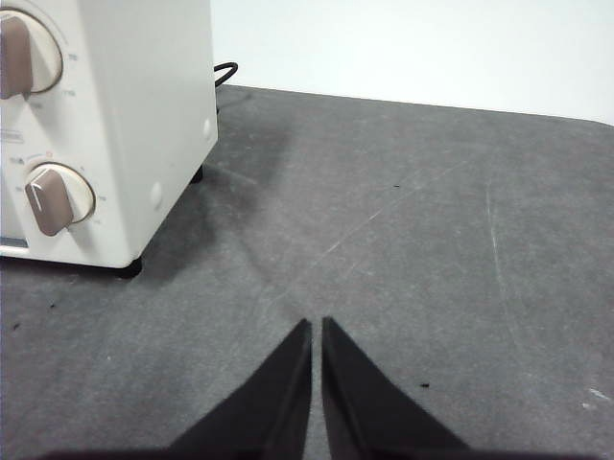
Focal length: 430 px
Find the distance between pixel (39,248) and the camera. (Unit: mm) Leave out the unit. 263
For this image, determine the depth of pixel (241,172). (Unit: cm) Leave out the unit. 44.4
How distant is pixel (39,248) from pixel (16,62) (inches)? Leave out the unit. 4.6
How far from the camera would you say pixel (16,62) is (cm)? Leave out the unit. 19.0
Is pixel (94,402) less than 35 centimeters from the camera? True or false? true
